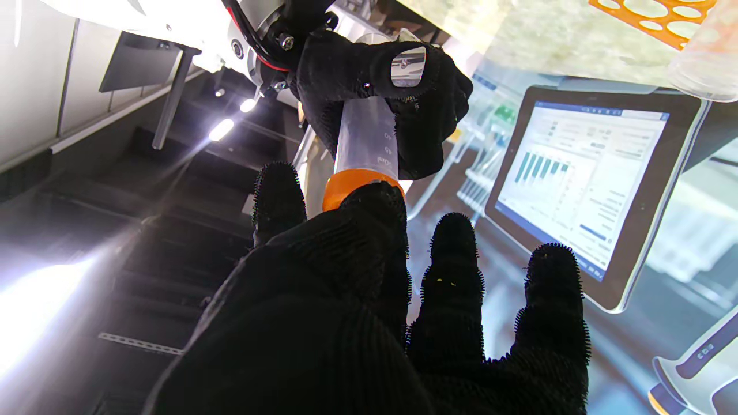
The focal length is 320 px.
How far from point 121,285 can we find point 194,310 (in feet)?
2.194

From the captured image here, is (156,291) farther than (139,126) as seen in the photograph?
No

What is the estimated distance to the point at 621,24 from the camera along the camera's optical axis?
1.190 feet

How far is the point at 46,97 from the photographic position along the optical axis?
9.195 feet

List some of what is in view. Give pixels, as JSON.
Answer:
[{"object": "orange cap", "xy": [354, 183]}, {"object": "clear plastic test tube", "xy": [369, 134]}]

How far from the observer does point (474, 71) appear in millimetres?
998

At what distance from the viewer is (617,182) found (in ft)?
1.842

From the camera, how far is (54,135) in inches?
121.77

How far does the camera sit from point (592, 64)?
1.708ft

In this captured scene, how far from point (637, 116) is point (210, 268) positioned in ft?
12.472

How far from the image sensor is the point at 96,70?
10.637 feet

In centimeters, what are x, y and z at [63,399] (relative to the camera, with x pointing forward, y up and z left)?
(203.3, -126.7, 199.2)

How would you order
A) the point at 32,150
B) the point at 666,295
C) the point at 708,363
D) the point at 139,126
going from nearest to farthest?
the point at 708,363 < the point at 666,295 < the point at 32,150 < the point at 139,126

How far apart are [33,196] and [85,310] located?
136.3cm

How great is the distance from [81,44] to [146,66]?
2.931 m

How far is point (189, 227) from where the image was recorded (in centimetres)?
380.5

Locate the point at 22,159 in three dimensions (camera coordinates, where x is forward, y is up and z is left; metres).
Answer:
(2.744, 0.419, 3.055)

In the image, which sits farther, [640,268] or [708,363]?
[640,268]
